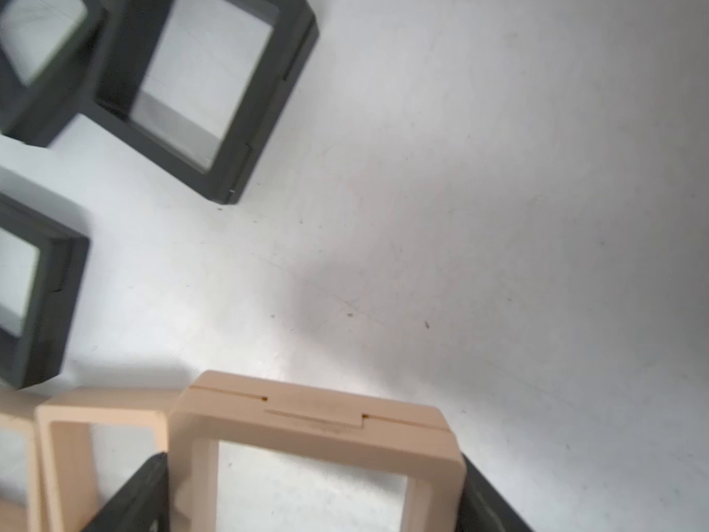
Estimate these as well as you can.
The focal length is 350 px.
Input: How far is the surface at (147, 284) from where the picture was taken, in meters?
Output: 0.140 meters
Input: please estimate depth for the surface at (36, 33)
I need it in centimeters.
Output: 14.0 centimeters
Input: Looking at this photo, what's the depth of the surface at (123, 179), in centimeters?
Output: 13.9 centimeters
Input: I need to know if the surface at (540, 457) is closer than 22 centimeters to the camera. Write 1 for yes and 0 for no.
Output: 1
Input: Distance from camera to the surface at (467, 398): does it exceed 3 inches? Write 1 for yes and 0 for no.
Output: 1
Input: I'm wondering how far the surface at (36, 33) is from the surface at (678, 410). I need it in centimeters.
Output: 28.1 centimeters
